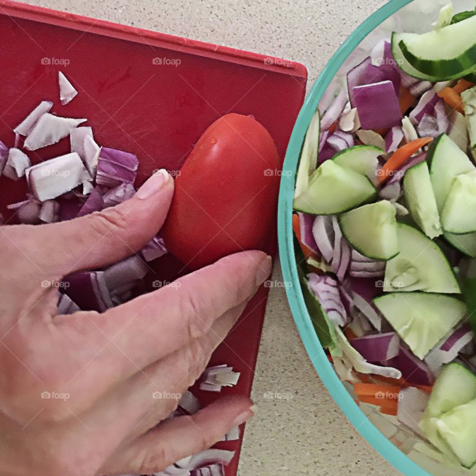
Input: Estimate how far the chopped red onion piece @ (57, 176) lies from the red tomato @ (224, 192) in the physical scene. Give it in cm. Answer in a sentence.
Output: The straight-line distance between the red tomato @ (224, 192) and the chopped red onion piece @ (57, 176) is 7.5 centimetres.
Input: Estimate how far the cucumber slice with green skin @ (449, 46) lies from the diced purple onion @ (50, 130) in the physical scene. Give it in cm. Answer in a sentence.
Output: The straight-line distance between the diced purple onion @ (50, 130) and the cucumber slice with green skin @ (449, 46) is 17.4 centimetres.
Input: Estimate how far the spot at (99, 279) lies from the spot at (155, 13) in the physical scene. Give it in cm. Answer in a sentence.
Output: The straight-line distance between the spot at (155, 13) and the spot at (99, 279) is 12.5 centimetres.
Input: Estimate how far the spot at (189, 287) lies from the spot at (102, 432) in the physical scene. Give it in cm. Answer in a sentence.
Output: The straight-line distance between the spot at (102, 432) and the spot at (189, 287) is 6.8 centimetres.
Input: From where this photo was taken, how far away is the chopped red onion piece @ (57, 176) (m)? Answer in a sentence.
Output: In camera coordinates, the chopped red onion piece @ (57, 176) has a depth of 0.354 metres.
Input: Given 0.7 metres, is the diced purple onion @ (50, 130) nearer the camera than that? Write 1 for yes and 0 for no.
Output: 1
